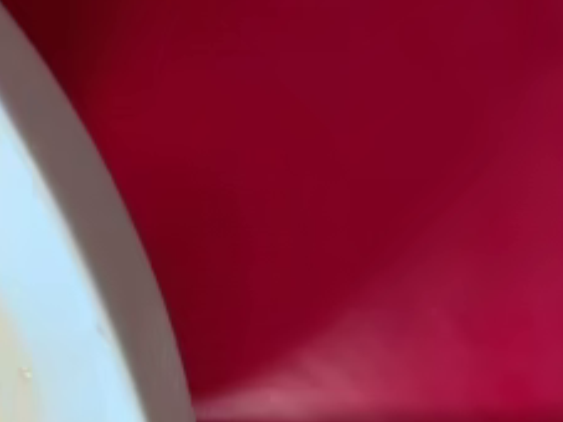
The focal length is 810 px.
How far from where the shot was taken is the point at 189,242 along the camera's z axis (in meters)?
0.166

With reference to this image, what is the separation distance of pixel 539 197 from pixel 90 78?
8.8cm

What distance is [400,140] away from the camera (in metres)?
0.148

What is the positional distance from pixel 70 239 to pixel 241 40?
2.81 inches

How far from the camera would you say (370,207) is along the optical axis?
6.03 inches

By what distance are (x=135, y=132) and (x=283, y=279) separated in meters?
0.042

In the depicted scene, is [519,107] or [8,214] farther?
[519,107]

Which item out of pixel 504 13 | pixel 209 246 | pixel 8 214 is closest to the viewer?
pixel 8 214

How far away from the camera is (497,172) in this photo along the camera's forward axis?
0.145 meters

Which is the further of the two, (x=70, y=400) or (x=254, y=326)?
(x=254, y=326)

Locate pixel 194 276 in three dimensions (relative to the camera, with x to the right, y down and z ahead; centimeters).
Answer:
(-1.9, 1.4, 16.8)

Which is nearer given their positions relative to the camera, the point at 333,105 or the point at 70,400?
the point at 70,400

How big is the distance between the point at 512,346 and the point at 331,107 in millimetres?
55

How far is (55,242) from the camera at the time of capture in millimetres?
93

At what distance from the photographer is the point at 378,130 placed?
0.487 ft

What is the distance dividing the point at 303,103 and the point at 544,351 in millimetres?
63

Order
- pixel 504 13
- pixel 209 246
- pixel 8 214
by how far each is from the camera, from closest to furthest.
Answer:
pixel 8 214, pixel 504 13, pixel 209 246

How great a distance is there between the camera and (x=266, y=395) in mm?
172

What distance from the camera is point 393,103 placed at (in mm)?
146

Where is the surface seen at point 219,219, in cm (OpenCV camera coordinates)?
(-1.3, 0.2, 16.3)

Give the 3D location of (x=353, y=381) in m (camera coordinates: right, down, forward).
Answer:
(0.014, 0.035, 0.165)

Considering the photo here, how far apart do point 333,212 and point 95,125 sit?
0.052 meters

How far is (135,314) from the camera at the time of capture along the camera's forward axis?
93 mm
